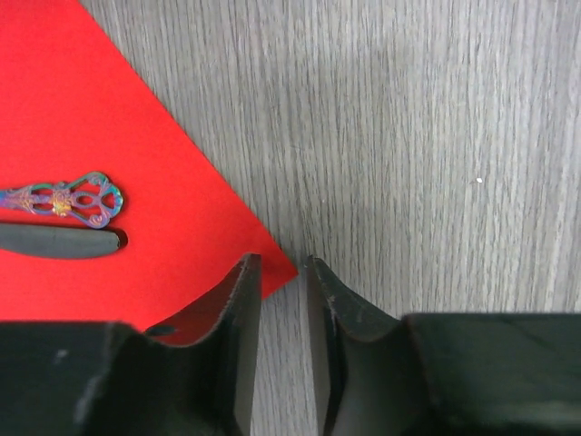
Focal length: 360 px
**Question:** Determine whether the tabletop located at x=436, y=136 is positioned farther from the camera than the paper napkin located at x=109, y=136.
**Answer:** No

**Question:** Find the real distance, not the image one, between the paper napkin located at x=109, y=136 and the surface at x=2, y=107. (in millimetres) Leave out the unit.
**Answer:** 58

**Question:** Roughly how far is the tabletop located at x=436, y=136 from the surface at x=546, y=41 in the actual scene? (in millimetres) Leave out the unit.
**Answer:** 44

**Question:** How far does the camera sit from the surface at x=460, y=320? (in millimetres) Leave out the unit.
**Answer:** 34

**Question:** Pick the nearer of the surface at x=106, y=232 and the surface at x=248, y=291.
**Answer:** surface at x=248, y=291

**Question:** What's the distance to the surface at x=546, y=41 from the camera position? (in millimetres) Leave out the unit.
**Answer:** 116

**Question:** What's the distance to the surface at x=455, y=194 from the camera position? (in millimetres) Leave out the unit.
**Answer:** 134

